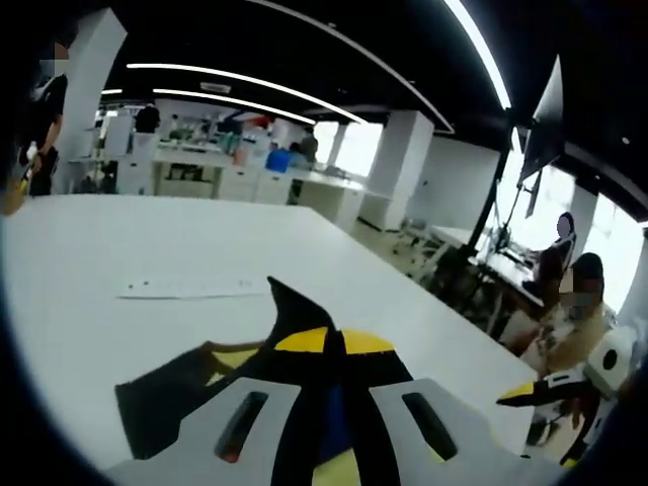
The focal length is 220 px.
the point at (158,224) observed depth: 46.9 cm
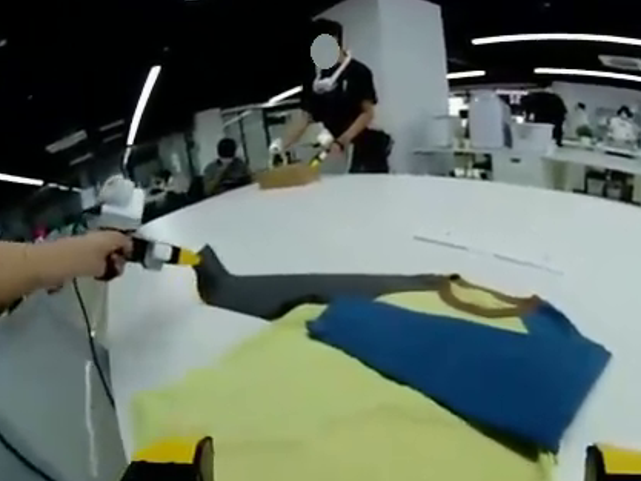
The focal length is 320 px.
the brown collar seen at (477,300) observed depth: 35.8 cm
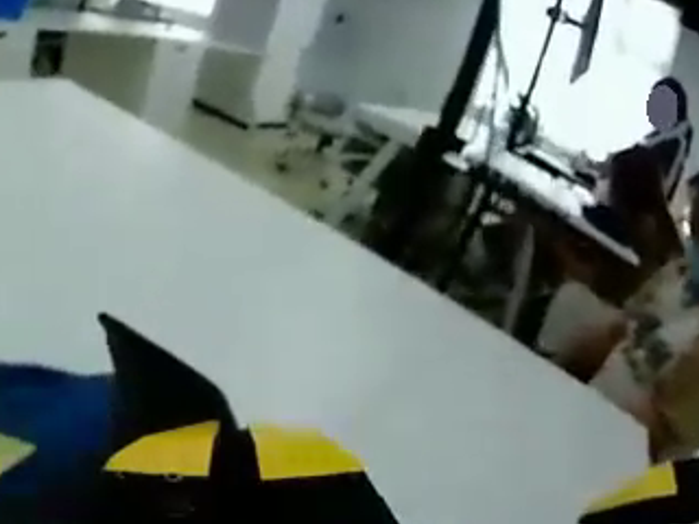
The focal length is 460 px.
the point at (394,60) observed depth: 430.8 cm
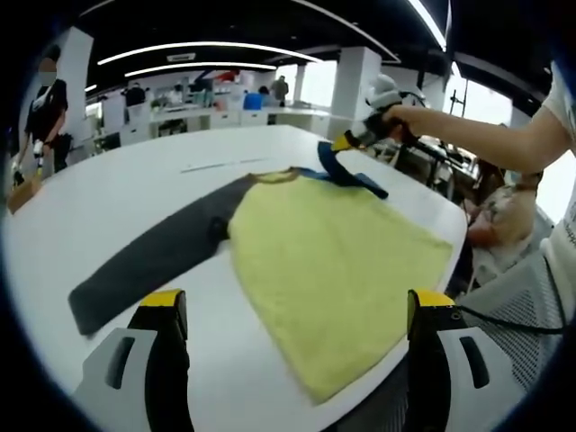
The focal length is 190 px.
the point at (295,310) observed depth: 18.6 cm
